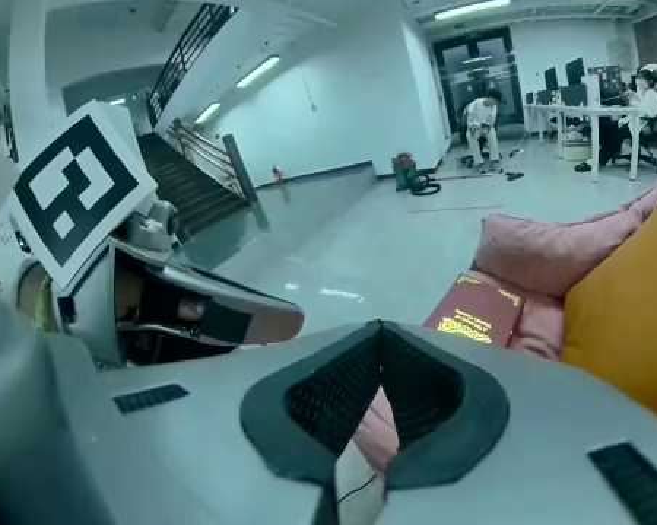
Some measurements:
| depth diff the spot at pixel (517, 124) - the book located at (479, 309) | 8.2 feet |
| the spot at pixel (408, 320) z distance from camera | 3.4 feet |
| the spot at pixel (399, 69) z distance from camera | 7.1 feet |
